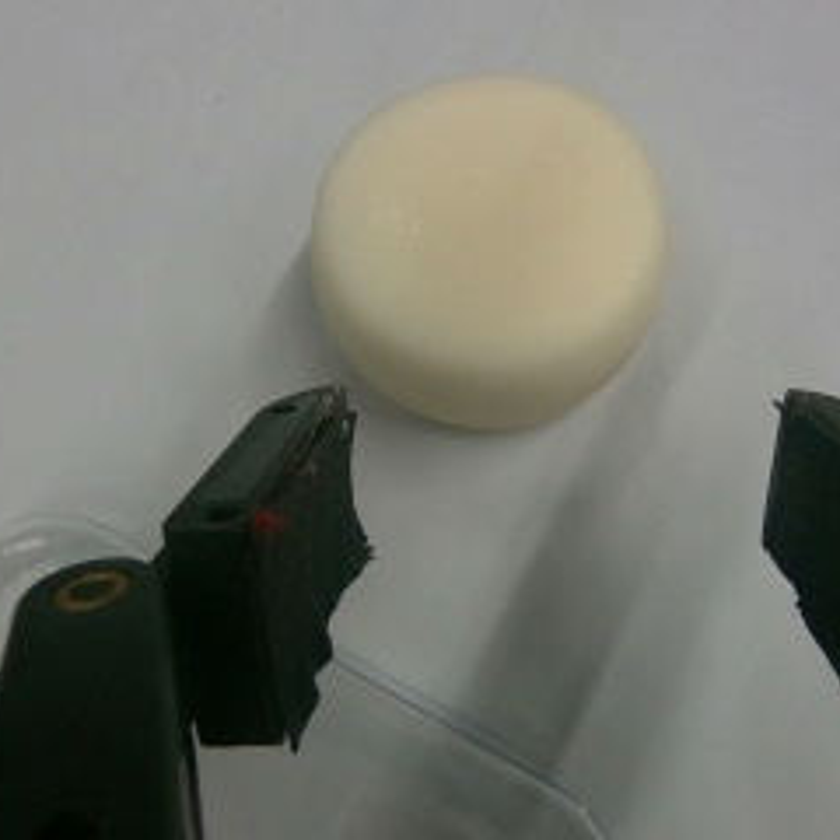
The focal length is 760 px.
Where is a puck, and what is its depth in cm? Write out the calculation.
Pixel: (488, 246)
Edges: (309, 255), (666, 255)
Apparent span = 666 - 309 = 357 px
True span: about 6.3 cm
Depth = focal length * true span / apparent span = 760 * 6.3 / 357 = 13.4 cm
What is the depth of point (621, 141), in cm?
13.8
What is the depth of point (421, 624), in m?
0.147
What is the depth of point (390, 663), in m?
0.145
